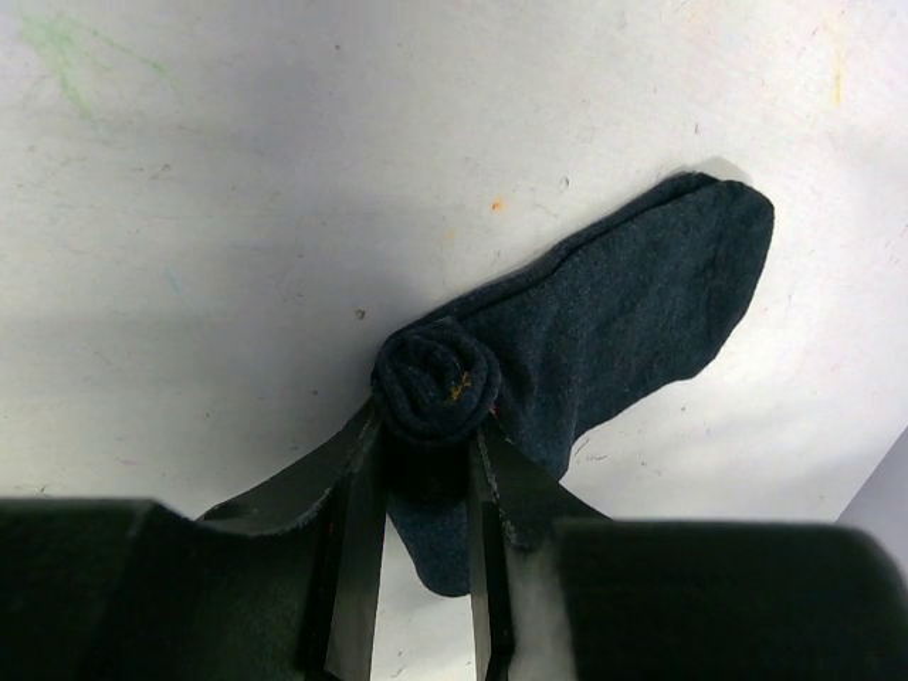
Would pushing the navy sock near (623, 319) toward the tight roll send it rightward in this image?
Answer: No.
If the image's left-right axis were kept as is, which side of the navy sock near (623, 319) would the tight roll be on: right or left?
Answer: Left.
